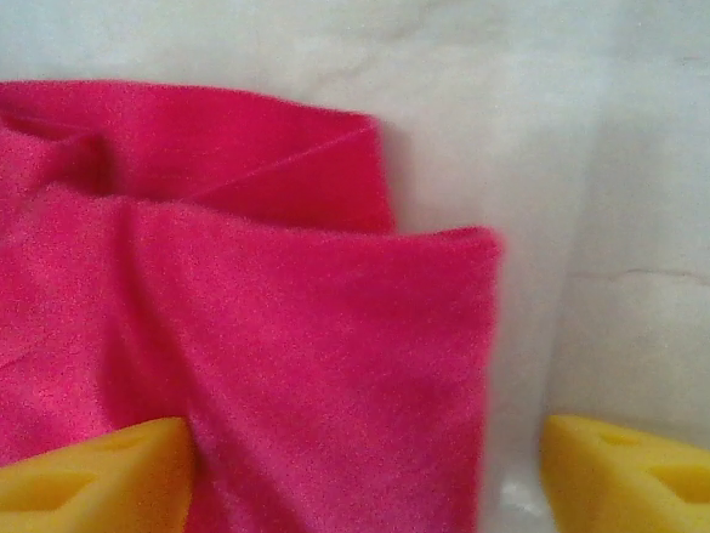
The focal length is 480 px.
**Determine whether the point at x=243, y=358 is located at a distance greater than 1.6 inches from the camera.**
Yes

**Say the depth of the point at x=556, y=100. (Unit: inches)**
I'd estimate 3 inches.

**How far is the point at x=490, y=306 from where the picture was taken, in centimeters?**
About 8 centimeters from the camera.

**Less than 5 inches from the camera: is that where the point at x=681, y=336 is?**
Yes

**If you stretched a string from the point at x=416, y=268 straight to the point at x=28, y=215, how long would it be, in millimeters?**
Best guess: 86 millimeters.

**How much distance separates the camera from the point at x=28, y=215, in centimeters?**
About 10 centimeters from the camera.

